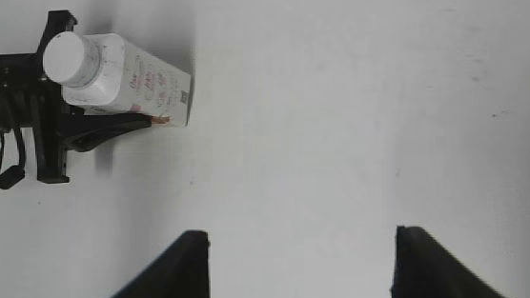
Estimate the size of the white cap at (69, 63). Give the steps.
True size ≈ 3.6 cm
Edges: (62, 83), (80, 37)
Size in the image = √((80 − 62)² + (83 − 37)²) = 49 px
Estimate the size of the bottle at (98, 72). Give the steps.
True size ≈ 12.6 cm
Edges: (43, 64), (190, 87)
Size in the image = √((190 − 43)² + (87 − 64)²) = 149 px
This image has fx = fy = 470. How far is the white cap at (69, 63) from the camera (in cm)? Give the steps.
Distance from the camera = focal length × true size / size in the image = 470 × 3.6 / 49 = 34.5 cm
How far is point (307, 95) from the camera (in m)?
0.414
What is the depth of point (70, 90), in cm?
35.5
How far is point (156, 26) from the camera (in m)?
0.481
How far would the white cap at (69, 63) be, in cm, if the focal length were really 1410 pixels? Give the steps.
Distance from the camera = focal length × true size / size in the image = 1410 × 3.6 / 49 = 103.6 cm
